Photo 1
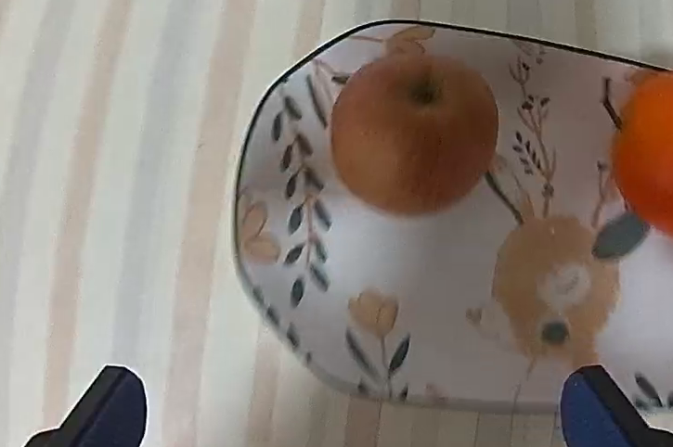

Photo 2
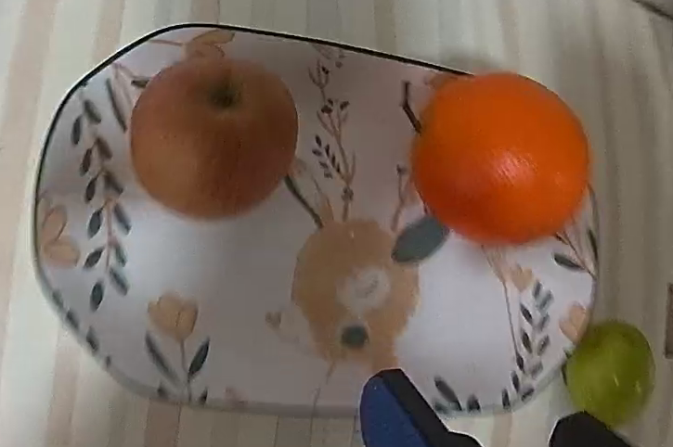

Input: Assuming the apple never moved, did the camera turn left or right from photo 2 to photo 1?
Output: Left
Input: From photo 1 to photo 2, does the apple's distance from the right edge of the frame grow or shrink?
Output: Grow
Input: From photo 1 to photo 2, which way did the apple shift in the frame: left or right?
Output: Left
